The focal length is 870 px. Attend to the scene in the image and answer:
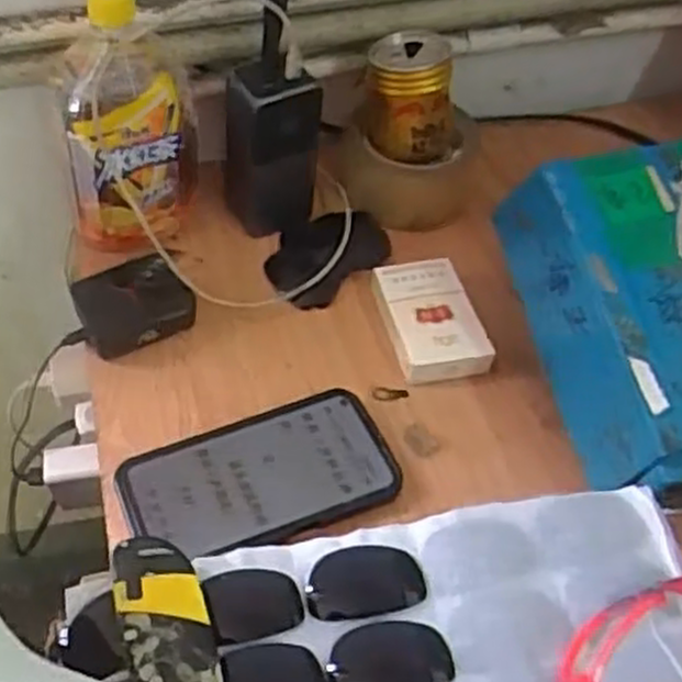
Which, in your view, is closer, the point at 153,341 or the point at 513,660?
the point at 513,660

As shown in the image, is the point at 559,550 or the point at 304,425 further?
the point at 304,425

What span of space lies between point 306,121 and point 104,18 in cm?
15.4

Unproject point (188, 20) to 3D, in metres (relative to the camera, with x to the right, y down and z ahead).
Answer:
(-0.111, -0.232, 0.610)

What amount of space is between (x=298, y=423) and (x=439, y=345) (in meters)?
0.11

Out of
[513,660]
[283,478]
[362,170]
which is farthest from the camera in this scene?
[362,170]

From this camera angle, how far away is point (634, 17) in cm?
73.9

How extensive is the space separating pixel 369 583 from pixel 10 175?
1.459ft

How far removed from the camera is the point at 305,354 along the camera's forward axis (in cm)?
60.5

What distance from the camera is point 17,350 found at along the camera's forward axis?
0.86 m

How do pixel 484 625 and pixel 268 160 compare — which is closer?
pixel 484 625

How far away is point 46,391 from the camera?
0.67 meters

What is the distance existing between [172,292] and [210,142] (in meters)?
0.17

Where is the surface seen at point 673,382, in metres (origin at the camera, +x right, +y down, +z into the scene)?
(0.169, 0.020, 0.495)

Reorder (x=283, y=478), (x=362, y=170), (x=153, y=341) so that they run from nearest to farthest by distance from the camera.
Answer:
(x=283, y=478)
(x=153, y=341)
(x=362, y=170)

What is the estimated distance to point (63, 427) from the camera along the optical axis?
661mm

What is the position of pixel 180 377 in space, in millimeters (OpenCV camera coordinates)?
(-111, 24, 584)

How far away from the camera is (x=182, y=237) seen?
2.161ft

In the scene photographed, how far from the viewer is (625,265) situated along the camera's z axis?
20.33 inches

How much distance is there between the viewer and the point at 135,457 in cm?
53.4

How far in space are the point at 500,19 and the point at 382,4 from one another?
0.10 meters

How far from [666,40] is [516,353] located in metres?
0.33

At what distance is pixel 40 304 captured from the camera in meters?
0.82
